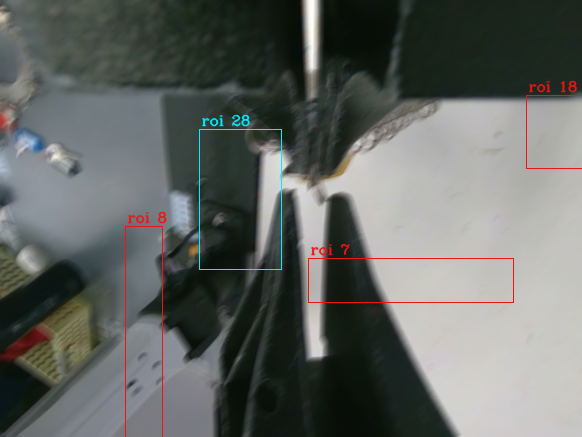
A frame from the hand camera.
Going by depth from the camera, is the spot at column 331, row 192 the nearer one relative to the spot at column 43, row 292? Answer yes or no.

Yes

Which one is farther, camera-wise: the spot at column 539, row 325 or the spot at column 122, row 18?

Ranking the spot at column 539, row 325 and the spot at column 122, row 18 by depth, the farther comes out as the spot at column 539, row 325.

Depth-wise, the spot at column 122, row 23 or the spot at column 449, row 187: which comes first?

From the camera's viewpoint, the closer of the spot at column 122, row 23 and the spot at column 449, row 187 is the spot at column 122, row 23.

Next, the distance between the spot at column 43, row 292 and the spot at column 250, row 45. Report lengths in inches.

Between the spot at column 43, row 292 and the spot at column 250, row 45, the distance is 31.0 inches.

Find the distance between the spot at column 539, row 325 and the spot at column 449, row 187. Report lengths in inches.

The distance from the spot at column 539, row 325 to the spot at column 449, row 187 is 7.6 inches.

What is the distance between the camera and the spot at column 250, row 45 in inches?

In this image, the depth of the spot at column 250, row 45 is roughly 1.2 inches.

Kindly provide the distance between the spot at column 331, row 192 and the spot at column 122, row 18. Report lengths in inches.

Measured point to point, the spot at column 331, row 192 and the spot at column 122, row 18 are 16.5 inches apart.

